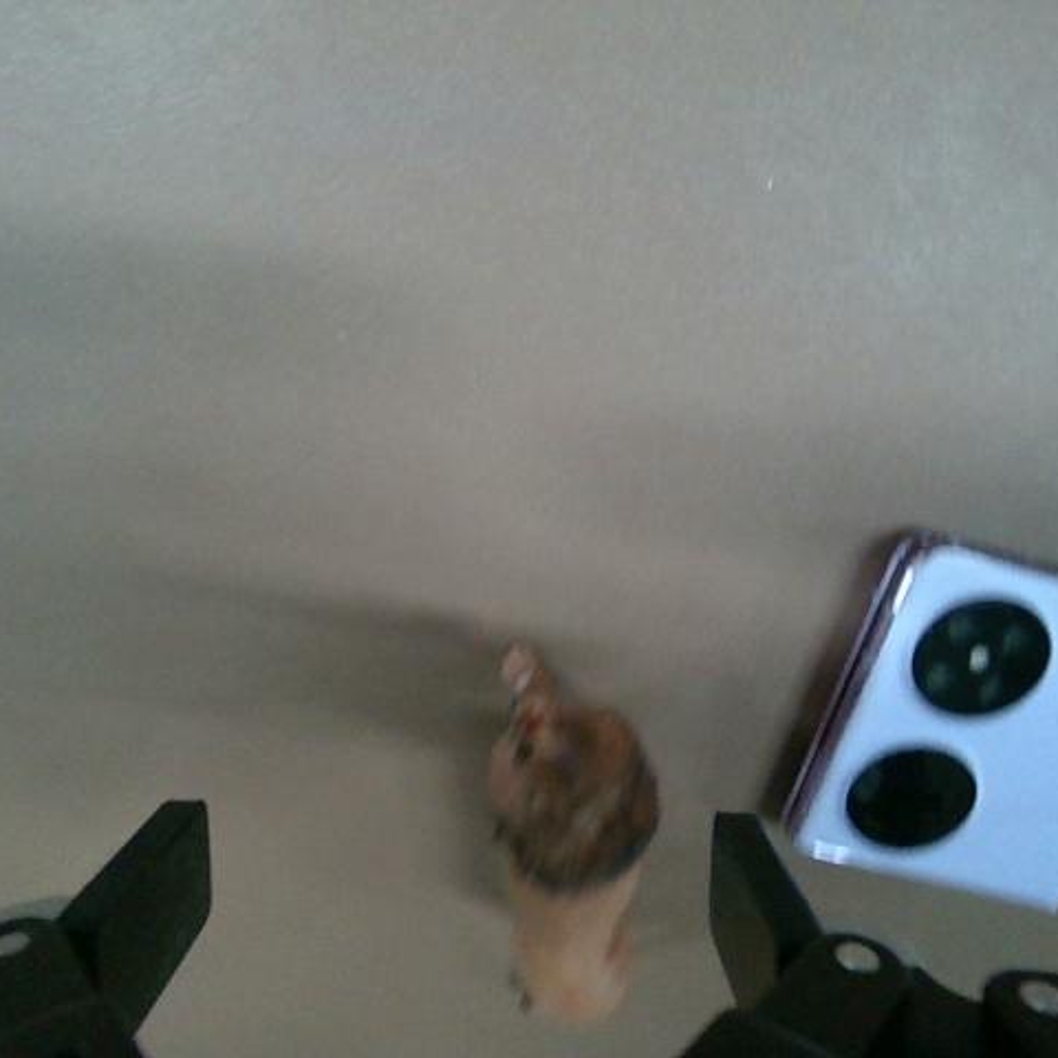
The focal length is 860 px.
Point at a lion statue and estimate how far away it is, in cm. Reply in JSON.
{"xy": [569, 827], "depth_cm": 17.1}
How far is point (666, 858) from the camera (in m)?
0.226
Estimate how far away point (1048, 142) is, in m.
0.170
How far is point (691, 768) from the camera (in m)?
0.217
